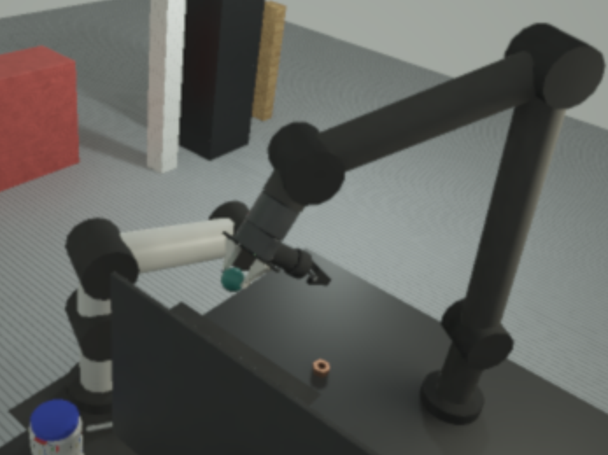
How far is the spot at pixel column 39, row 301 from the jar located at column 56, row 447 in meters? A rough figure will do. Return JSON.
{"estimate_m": 1.71}
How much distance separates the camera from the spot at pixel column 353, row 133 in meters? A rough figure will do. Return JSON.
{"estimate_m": 1.01}
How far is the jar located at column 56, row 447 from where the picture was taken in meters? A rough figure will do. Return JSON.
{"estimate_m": 1.03}
